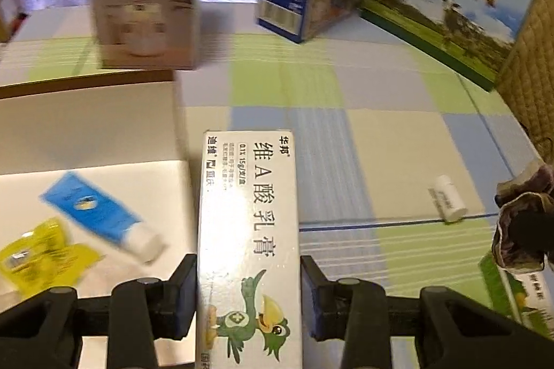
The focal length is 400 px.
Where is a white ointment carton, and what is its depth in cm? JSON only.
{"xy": [249, 245], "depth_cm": 12.2}
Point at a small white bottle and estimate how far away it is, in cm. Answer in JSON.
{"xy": [448, 198], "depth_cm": 37.3}
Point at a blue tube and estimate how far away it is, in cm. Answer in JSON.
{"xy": [101, 216], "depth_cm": 34.0}
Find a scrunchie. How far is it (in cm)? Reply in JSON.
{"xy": [504, 241], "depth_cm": 15.2}
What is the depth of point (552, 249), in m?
0.14
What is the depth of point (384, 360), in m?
0.06
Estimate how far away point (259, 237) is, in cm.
12.3
